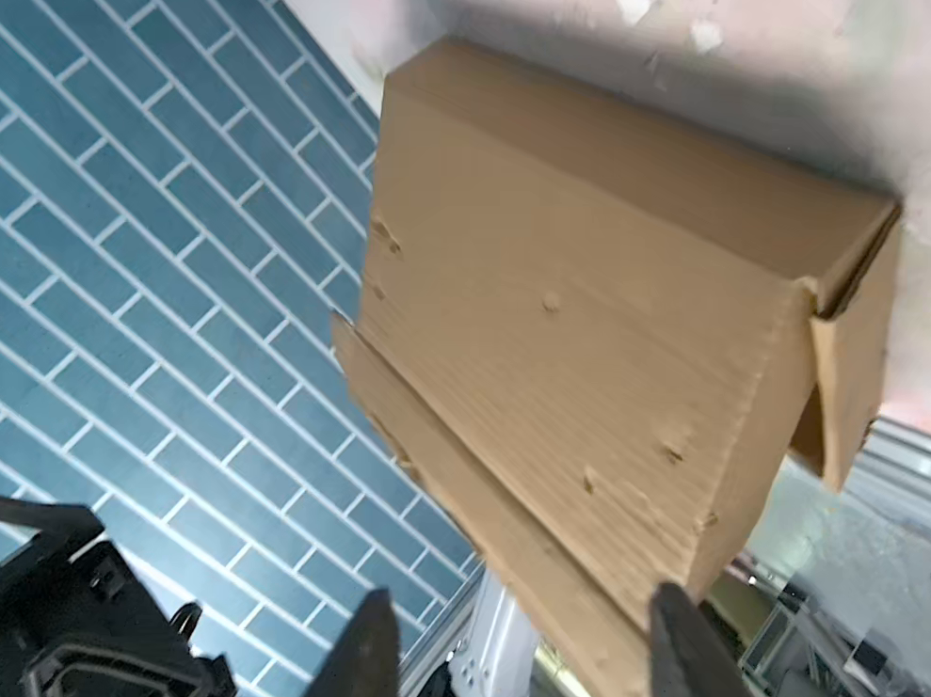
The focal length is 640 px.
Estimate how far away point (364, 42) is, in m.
0.548
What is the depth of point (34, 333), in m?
0.634
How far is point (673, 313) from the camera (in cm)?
21.7
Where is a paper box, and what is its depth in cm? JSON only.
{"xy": [574, 301], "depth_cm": 25.3}
